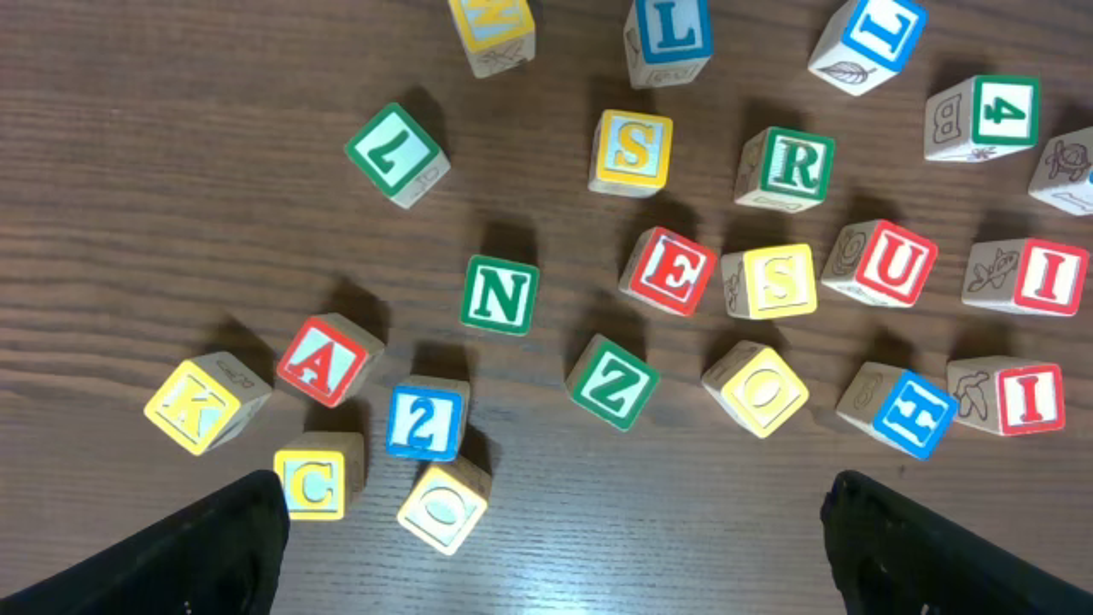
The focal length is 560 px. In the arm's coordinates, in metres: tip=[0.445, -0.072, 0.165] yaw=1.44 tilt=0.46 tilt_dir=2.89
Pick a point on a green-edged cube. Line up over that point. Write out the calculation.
Green-edged cube: pixel (612, 381)
Where the gripper would land: (527, 377)
Error right in the image ≈ 0.035 m
Error up in the image ≈ 0.003 m
Image right, in the arm's axes = (cos(yaw), sin(yaw)) = (cos(1.44), sin(1.44)) = (0.130, 0.991)
Image up, in the arm's axes = (-sin(yaw), cos(yaw)) = (-0.991, 0.130)
Move = error right · image right + error up · image up = 0.035 · (0.130, 0.991) + 0.003 · (-0.991, 0.130) = (0.002, 0.035) m
New position = tip + move = (0.445, -0.072) + (0.002, 0.035) = (0.447, -0.037) m
Distance to move = √(0.002² + 0.035²) = 0.035 m
Already lined up (within 0.02 m)? 0.035 ≥ 0.02, so no
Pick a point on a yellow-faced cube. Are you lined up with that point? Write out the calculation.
Yellow-faced cube: pixel (753, 383)
Where the gripper would land: (527, 377)
Error right in the image ≈ 0.097 m
Error up in the image ≈ 0.002 m
Image right, in the arm's axes = (cos(yaw), sin(yaw)) = (cos(1.44), sin(1.44)) = (0.130, 0.991)
Image up, in the arm's axes = (-sin(yaw), cos(yaw)) = (-0.991, 0.130)
Move = error right · image right + error up · image up = 0.097 · (0.130, 0.991) + 0.002 · (-0.991, 0.130) = (0.011, 0.096) m
New position = tip + move = (0.445, -0.072) + (0.011, 0.096) = (0.456, 0.024) m
Distance to move = √(0.011² + 0.096²) = 0.097 m
Lined up (within 0.02 m)? 0.097 ≥ 0.02, so no
